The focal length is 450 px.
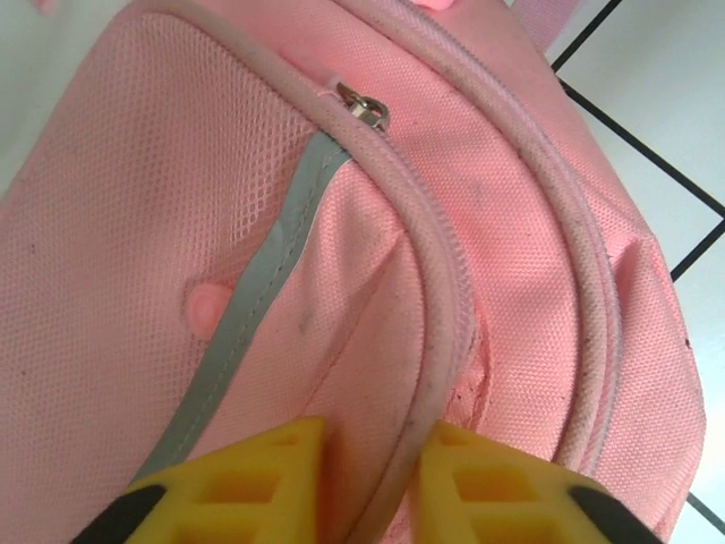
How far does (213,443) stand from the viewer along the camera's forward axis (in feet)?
0.364

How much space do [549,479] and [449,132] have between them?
0.236 feet

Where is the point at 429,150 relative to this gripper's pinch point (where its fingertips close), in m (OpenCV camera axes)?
(0.014, -0.062, 0.007)

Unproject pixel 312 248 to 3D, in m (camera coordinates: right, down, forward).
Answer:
(-0.010, -0.005, 0.094)

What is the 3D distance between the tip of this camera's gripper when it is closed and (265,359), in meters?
0.029

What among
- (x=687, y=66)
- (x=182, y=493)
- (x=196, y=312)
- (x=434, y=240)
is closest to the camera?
(x=182, y=493)

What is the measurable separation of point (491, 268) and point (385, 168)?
3.4 centimetres

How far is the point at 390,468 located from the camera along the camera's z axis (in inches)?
3.10

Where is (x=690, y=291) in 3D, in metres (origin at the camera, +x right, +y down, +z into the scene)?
(0.142, 0.007, 0.191)

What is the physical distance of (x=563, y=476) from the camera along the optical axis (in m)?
0.067

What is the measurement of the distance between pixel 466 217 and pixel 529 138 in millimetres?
22

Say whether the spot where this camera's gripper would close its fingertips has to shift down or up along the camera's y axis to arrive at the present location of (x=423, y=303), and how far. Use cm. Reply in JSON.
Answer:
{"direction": "up", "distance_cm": 2.9}

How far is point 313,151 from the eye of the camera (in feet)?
0.296

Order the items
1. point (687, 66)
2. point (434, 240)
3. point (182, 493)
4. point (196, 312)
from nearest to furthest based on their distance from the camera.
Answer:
point (182, 493), point (434, 240), point (196, 312), point (687, 66)

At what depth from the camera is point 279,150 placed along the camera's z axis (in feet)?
0.303

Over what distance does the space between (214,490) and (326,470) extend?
0.023 meters

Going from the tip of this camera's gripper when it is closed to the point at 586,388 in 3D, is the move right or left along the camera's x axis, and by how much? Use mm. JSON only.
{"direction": "right", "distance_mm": 50}

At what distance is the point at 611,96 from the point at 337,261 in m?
0.176

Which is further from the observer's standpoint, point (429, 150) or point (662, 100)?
point (662, 100)

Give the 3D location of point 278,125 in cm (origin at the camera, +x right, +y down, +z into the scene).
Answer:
(-1.7, -3.1, 9.2)

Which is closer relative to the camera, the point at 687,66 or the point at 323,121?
the point at 323,121

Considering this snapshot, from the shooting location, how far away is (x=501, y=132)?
100 mm

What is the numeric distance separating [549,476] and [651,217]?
0.561 ft

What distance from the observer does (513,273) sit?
3.97 inches

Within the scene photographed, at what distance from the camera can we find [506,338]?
3.98 inches

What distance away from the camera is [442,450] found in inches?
2.94

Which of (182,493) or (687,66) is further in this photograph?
(687,66)
